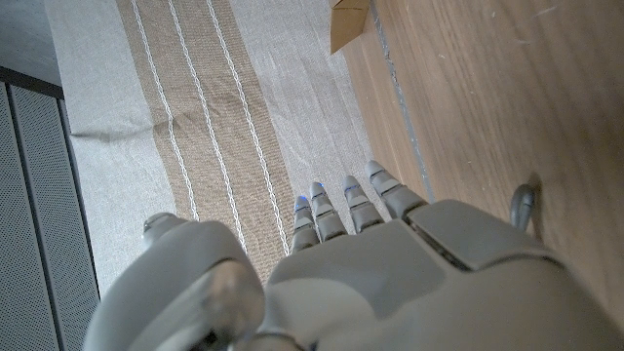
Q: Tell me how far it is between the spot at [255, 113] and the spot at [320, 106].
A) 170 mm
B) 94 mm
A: A
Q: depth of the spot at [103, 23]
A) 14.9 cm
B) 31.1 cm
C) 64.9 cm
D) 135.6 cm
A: C
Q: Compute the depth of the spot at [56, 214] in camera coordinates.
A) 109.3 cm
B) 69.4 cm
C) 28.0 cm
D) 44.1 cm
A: A
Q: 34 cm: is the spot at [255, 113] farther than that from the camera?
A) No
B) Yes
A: B
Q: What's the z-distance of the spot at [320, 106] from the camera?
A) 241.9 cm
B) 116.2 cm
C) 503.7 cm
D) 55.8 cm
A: D
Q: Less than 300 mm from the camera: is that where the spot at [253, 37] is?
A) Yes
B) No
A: B
